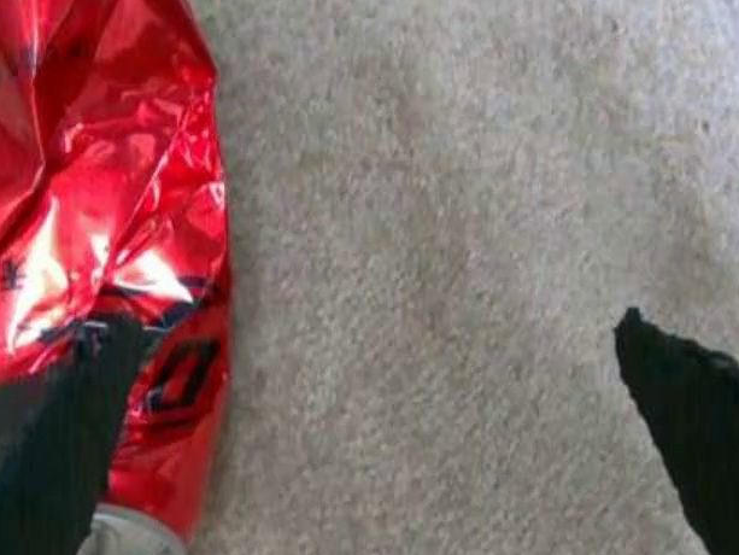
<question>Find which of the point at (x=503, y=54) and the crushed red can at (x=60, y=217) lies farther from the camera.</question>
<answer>That's the point at (x=503, y=54).</answer>
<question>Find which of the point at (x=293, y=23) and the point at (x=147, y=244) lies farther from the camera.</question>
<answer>That's the point at (x=293, y=23).</answer>
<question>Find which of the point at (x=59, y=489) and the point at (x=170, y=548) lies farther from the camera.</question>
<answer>That's the point at (x=170, y=548).</answer>
